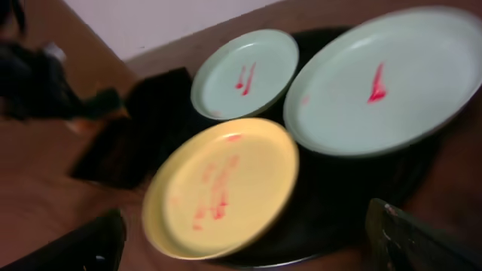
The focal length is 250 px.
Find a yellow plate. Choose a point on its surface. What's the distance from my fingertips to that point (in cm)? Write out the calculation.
Where the fingertips would meet: pixel (238, 224), depth ≈ 9.5 cm
Yellow plate: pixel (218, 194), depth ≈ 28.4 cm
Forward = object depth - fingertip depth = 28.4 - 9.5 = 18.9 cm
Right of the fingertips ≈ -2.3 cm
Down from the fingertips ≈ 3.5 cm
Straight-line distance = √(forward² + right² + down²) = √(18.9² + (-2.3)² + 3.5²) = 19.4 cm
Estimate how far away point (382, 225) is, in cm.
8.4
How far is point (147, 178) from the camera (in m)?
0.390
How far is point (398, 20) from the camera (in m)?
0.268
